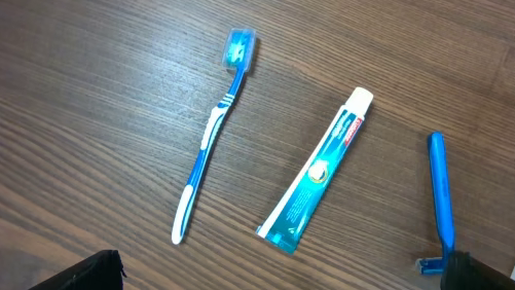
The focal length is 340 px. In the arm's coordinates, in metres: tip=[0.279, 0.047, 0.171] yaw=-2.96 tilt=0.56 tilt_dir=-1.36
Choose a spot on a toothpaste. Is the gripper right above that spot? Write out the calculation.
Toothpaste: at (282, 228)
Where the gripper would land: (286, 213)
Offset right in the image ≈ -0.004 m
Offset up in the image ≈ -0.012 m
Image right, in the arm's axes = (cos(yaw), sin(yaw)) = (cos(-2.96), sin(-2.96)) = (-0.984, -0.181)
Image up, in the arm's axes = (-sin(yaw), cos(yaw)) = (0.181, -0.984)
Move = offset right × image right + offset up × image up = -0.004 × (-0.984, -0.181) + (-0.012) × (0.181, -0.984) = (0.002, 0.013) m
Target = tip + move = (0.279, 0.047) + (0.002, 0.013) = (0.281, 0.060) m
Length of the move = √(0.002² + 0.013²) = 0.013 m
Lined up (within 0.02 m)? 0.013 < 0.02, so yes
